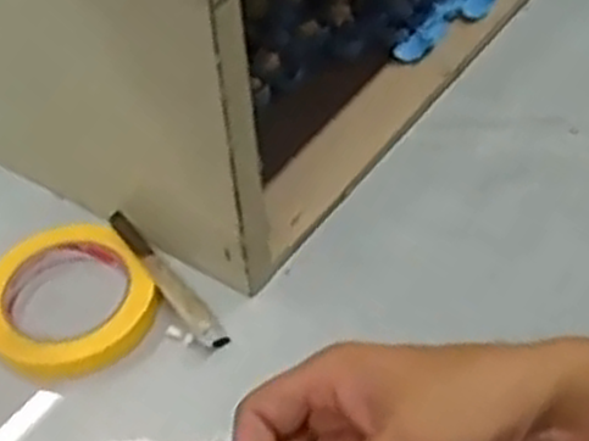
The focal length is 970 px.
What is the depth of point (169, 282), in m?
0.592
